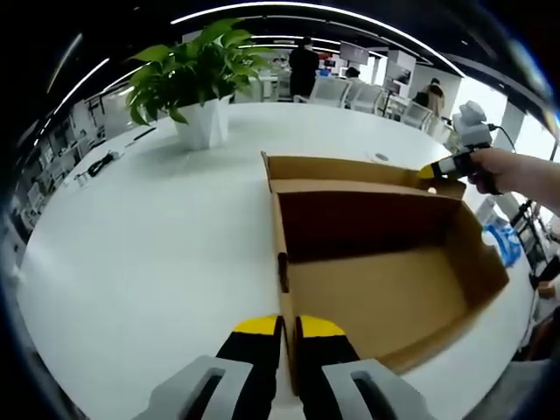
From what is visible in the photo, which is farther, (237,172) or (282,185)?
(237,172)

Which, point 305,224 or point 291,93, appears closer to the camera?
point 305,224

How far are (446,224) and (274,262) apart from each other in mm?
276

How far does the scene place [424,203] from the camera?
188 mm

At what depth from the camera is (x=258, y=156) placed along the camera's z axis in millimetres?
381

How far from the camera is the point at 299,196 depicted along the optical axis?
0.153 m

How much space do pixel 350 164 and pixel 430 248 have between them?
193 millimetres

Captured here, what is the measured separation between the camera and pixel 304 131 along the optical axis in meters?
0.498

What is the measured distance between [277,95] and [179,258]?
3.062m

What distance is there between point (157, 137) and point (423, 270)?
0.811m

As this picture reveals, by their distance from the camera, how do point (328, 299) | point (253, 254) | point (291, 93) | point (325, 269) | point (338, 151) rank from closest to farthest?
point (328, 299) → point (325, 269) → point (253, 254) → point (338, 151) → point (291, 93)

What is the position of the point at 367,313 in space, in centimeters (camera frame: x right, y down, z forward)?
(7.8, 8.7, 15.8)

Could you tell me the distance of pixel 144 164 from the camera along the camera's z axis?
1.193 ft

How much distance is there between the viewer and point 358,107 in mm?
2068

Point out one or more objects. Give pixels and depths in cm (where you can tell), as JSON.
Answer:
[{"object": "blue soft pack", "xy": [506, 238]}, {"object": "round white table", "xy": [140, 236], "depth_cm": 22.3}, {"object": "open cardboard shoe box", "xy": [376, 280], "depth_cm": 18.3}, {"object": "potted green plant", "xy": [203, 83], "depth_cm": 26.3}]

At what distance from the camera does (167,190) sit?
29.5 centimetres

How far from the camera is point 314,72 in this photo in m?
1.812

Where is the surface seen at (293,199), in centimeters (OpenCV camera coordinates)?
(0.4, -2.2, 15.5)
